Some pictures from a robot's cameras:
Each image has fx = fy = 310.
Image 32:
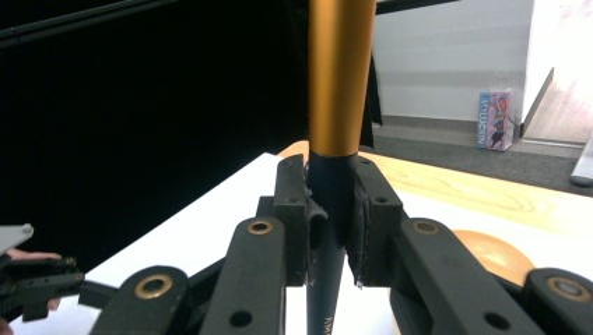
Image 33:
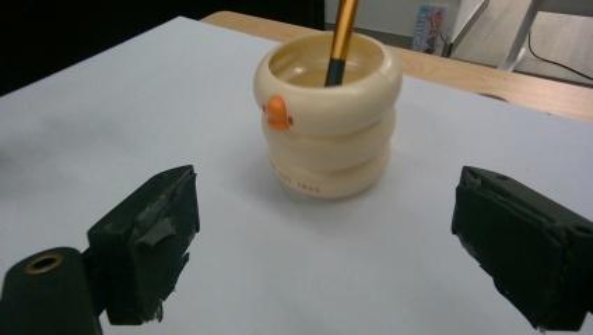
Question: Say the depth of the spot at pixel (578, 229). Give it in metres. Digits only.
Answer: 0.06

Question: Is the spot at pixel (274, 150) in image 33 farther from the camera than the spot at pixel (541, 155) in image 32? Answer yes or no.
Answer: no

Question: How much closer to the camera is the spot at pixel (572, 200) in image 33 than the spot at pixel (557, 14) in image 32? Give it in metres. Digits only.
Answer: 1.32

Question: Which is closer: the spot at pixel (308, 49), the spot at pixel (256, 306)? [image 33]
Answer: spot at pixel (256, 306)

